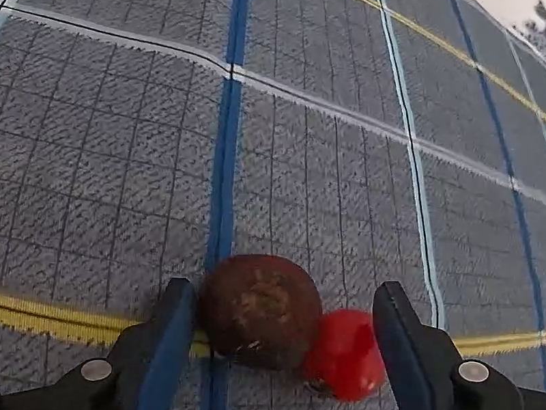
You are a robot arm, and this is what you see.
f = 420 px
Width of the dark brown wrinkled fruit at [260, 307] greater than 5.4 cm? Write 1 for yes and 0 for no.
0
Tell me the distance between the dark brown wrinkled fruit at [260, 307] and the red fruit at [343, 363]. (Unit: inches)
Close to 1.2 in.
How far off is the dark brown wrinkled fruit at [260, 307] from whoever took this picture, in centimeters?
Somewhere near 10.9 cm.
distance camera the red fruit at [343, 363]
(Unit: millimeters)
Looks like 111 mm.
